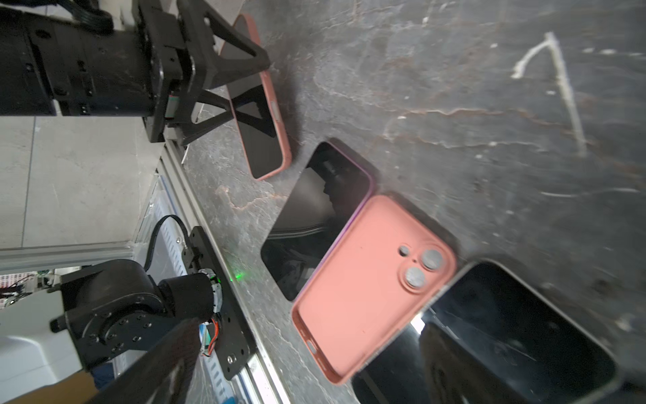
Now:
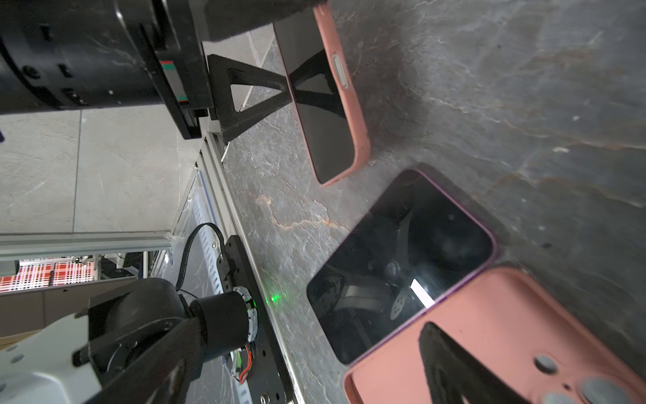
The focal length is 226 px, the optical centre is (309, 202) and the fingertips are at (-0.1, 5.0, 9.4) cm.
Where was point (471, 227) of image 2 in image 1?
[360, 174]
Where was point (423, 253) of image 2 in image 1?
[335, 200]
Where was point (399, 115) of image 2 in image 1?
[316, 106]
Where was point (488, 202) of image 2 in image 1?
[370, 157]
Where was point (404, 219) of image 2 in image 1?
[322, 178]
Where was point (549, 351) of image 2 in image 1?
[405, 242]
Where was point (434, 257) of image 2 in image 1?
[341, 201]
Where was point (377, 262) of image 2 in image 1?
[307, 215]
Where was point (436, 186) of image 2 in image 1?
[340, 151]
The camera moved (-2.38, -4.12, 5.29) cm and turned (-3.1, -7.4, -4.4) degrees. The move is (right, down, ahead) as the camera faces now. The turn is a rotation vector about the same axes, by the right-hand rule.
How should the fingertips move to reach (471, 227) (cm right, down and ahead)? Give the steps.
Same point in image 1: (360, 174)
Lens distortion: small
Without the rotation = (360, 174) rotated by (3.1, 7.4, 4.4) degrees = (395, 165)
Shift in x = 395 - 471 = -76 px
Pixels from centre = 395 - 309 = 86 px
Depth = (focal length × move right - pixels from centre × move ahead) / shift = (226 × (-2.38) - 86 × 5.29) / (-76) = (-537.88 - 454.94) / (-76) = -992.82 / (-76) = 13.1 cm
Right of the camera ≈ 9.5 cm
Down from the camera ≈ 1.3 cm
Offset = (right, down, depth) - fingertips = (9.5, 1.3, 13.1) - (-0.1, 5.0, 9.4) = (9.6, -3.7, 3.7) cm
Would the fingertips close on that exact spot? no
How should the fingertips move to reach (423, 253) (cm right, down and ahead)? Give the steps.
Same point in image 1: (335, 200)
Lens distortion: small
Without the rotation = (335, 200) rotated by (3.1, 7.4, 4.4) degrees = (366, 191)
Shift in y = 191 - 253 = -62 px
Pixels from centre = 191 - 202 = -11 px
Depth = (focal length × move down - pixels from centre × move ahead) / shift = (226 × (-4.12) - (-11) × 5.29) / (-62) = (-931.12 - (-58.19)) / (-62) = -872.93 / (-62) = 14.1 cm
Right of the camera ≈ 7.2 cm
Down from the camera ≈ 3.0 cm
Offset = (right, down, depth) - fingertips = (7.2, 3.0, 14.1) - (-0.1, 5.0, 9.4) = (7.3, -2.0, 4.7) cm
Would the fingertips close on that exact spot? no
